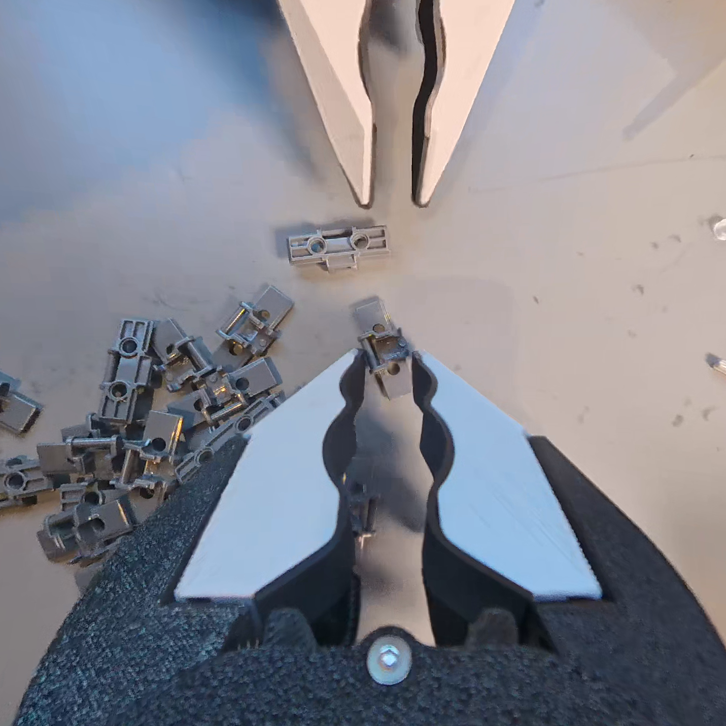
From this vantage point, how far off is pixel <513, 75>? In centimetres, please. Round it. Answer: 18 centimetres
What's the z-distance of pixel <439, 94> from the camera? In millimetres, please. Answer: 123 millimetres
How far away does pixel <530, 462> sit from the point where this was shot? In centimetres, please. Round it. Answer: 8 centimetres
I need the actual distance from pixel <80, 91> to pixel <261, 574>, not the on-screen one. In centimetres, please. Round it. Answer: 20 centimetres
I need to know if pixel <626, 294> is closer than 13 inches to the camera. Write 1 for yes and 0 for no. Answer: 1
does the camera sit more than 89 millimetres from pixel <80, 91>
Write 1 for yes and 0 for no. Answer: 1
